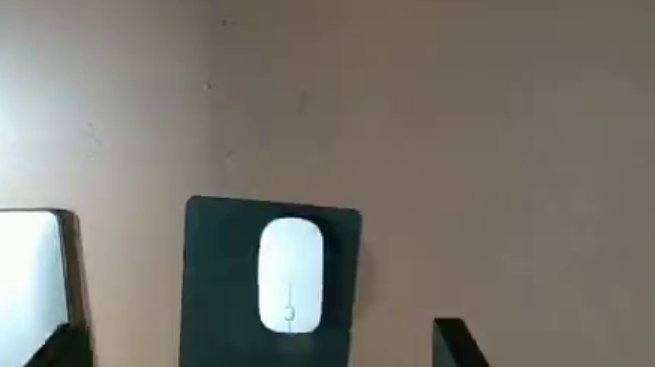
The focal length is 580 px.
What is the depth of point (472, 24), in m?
0.501
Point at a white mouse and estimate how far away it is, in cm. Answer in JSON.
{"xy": [291, 240], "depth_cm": 52.2}
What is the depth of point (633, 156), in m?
0.512
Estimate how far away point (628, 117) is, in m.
0.506
